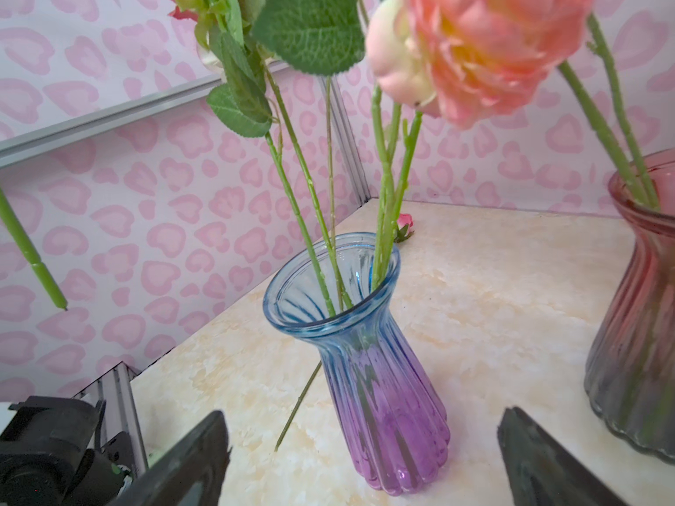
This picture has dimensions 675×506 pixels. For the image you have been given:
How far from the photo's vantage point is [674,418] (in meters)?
0.196

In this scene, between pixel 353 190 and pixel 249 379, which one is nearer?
pixel 249 379

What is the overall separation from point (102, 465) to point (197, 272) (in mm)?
399

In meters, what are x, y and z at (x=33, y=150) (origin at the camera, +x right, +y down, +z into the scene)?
(-0.475, -0.151, 0.510)

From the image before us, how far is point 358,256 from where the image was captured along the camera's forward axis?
240 millimetres

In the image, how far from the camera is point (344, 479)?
12.12 inches

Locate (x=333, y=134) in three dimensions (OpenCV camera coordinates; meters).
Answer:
(-0.007, -0.322, 0.872)

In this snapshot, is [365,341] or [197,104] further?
[197,104]

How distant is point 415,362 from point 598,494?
19.7cm

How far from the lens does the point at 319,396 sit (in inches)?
15.85

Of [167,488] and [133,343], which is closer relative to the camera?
[167,488]

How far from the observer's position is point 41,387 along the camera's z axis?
1.955 feet

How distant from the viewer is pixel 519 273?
0.440 metres

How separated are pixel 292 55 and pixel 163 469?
0.116m

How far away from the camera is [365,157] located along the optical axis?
88.6cm

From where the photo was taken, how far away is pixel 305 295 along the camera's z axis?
9.42 inches

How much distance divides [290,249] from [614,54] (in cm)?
74.9

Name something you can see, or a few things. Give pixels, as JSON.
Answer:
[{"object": "small pink bud", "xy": [403, 226]}, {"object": "blue-to-purple glass vase", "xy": [381, 380]}]
